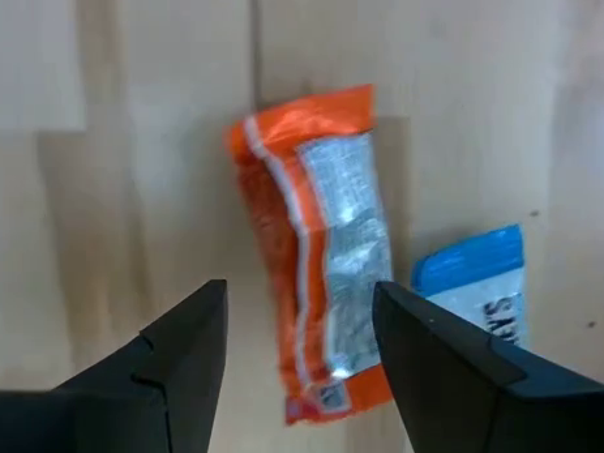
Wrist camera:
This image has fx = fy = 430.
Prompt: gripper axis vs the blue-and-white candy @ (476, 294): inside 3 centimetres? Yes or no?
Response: no

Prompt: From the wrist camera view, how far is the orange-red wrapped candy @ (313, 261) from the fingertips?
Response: Around 1.2 centimetres, I'd say.

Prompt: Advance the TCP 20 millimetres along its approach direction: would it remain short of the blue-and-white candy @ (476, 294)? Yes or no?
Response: no

